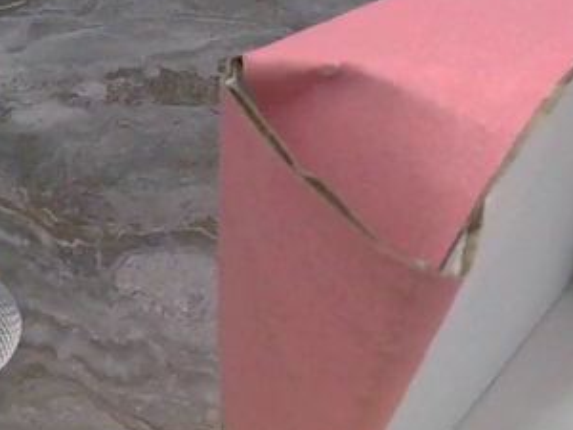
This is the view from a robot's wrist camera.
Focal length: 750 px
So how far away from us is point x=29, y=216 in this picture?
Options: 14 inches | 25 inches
14 inches
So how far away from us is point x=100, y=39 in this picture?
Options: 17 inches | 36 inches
17 inches
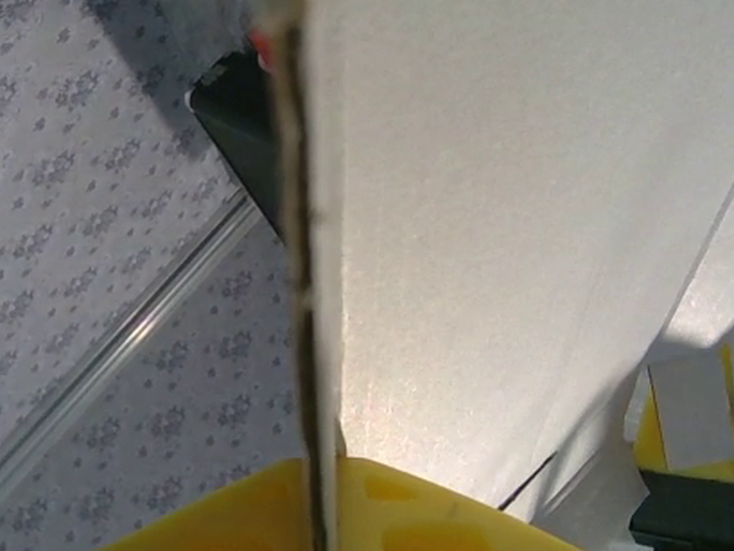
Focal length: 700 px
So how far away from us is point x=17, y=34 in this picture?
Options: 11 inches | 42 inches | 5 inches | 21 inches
21 inches
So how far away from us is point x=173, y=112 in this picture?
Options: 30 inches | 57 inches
30 inches
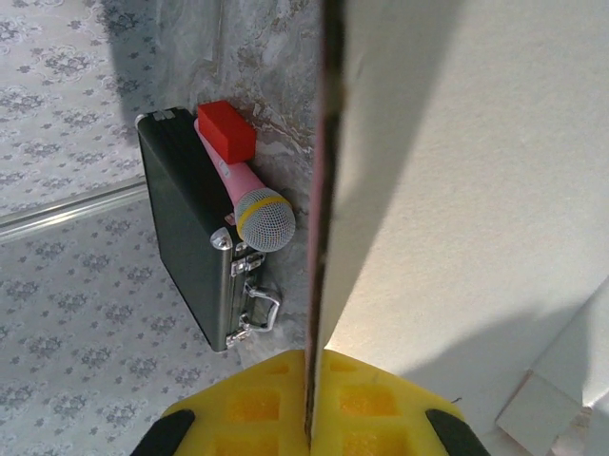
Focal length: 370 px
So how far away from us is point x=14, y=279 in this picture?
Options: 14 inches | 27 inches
27 inches
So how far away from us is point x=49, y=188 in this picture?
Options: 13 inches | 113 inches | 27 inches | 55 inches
27 inches
